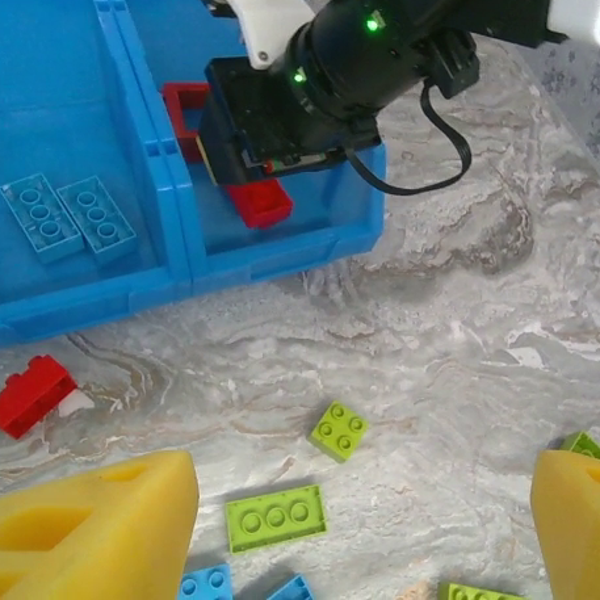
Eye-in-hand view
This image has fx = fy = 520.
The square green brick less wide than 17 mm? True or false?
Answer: False.
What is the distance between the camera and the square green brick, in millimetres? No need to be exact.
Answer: 367 mm.
